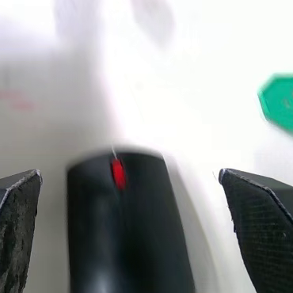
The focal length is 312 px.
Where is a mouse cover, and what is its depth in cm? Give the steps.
Pixel: (130, 233)
Edges: (68, 252), (186, 250)
Apparent size = sqrt((186 - 68)^2 + (252 - 250)^2) = 118 px
True size: about 5.8 cm
Distance = focal length * true size / apparent size = 312 * 5.8 / 118 = 15.3 cm
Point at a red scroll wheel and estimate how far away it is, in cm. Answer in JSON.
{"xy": [118, 174], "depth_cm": 16.2}
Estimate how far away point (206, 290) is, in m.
0.158
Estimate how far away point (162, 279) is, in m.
0.136
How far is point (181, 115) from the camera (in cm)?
20.7
